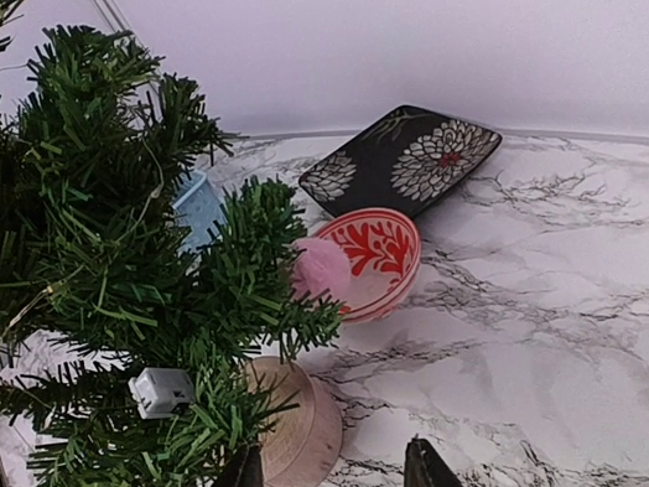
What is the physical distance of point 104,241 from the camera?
0.376ft

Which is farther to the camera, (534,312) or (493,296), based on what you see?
(493,296)

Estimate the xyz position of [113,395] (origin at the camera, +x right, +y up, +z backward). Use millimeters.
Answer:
(-108, -77, -190)

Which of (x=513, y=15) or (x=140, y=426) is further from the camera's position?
(x=513, y=15)

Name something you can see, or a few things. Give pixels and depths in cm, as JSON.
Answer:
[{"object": "red-patterned bowl", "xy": [377, 257], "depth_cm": 39.5}, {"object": "pink pompom", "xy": [320, 269], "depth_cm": 28.0}, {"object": "dark floral plate", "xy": [401, 161], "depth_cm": 50.3}, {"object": "small white box", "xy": [164, 390], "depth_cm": 15.9}, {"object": "stump", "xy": [300, 426], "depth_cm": 26.9}]

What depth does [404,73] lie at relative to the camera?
53.1cm

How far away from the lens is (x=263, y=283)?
16.0 cm

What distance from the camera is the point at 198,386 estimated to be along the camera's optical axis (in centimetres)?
15.8

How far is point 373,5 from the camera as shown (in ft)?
1.555

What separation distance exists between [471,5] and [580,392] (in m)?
0.398

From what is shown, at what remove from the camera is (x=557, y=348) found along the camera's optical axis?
0.273 metres

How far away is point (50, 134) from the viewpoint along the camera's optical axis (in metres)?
0.110

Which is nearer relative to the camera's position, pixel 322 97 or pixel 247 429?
pixel 247 429

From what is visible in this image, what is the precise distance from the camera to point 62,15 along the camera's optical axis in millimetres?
679

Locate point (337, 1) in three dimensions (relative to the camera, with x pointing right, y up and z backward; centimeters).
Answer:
(1.6, 31.4, -49.5)

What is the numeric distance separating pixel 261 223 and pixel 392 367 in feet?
0.743

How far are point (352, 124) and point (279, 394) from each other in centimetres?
47.9

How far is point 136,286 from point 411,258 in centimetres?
25.0
